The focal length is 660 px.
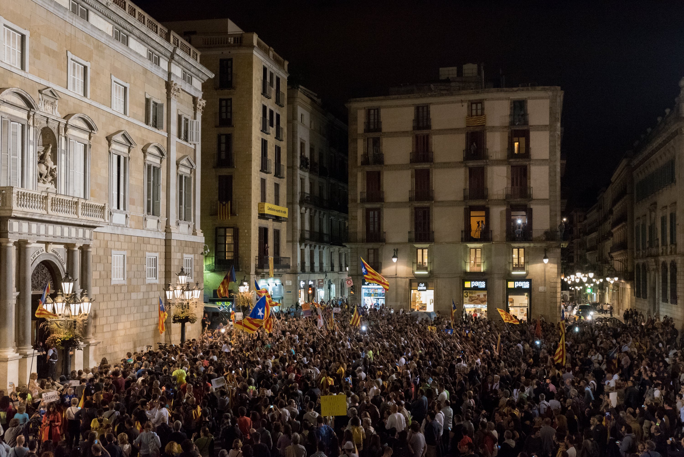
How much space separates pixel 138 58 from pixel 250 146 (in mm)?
15867

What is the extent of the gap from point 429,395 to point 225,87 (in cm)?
3358

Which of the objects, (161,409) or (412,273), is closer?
(161,409)

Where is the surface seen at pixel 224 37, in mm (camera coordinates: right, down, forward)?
(-7839, -12733, 43812)

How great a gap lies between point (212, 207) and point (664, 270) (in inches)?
1169

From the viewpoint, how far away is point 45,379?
2011cm

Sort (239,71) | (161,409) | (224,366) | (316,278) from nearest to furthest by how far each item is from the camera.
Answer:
1. (161,409)
2. (224,366)
3. (239,71)
4. (316,278)

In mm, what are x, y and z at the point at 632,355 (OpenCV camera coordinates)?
(9194, 4010, 20859)

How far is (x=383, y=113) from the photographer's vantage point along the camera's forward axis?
50000 millimetres

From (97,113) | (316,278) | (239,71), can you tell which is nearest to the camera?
(97,113)

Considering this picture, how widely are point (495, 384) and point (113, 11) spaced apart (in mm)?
20500

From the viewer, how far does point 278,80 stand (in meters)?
49.0

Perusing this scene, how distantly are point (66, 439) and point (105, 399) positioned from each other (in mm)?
1316

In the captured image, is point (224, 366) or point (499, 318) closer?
point (224, 366)

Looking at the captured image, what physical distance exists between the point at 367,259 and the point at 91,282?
27.8 meters

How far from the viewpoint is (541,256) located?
47.3m

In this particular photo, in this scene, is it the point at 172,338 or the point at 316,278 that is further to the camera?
the point at 316,278

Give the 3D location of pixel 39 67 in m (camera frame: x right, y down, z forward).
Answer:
(-10.25, -5.44, 22.27)

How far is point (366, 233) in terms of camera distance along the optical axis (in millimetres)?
50000

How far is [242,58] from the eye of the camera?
143ft

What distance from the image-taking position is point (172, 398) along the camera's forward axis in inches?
619

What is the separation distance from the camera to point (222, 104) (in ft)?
145

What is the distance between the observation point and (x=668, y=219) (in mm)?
40000
